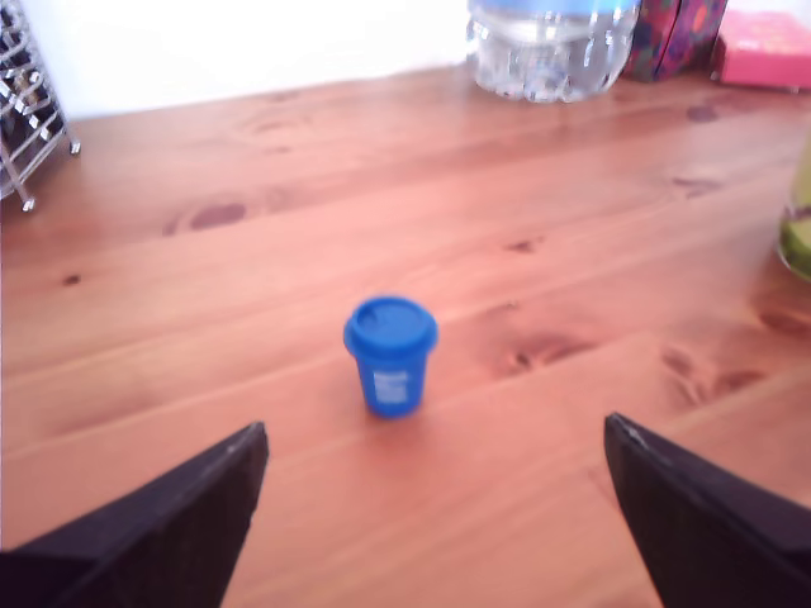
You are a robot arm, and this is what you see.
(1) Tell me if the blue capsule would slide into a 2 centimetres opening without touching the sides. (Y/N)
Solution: N
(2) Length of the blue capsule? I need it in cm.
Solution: 4.8 centimetres
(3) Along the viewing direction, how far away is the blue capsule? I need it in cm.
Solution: 20.7 centimetres
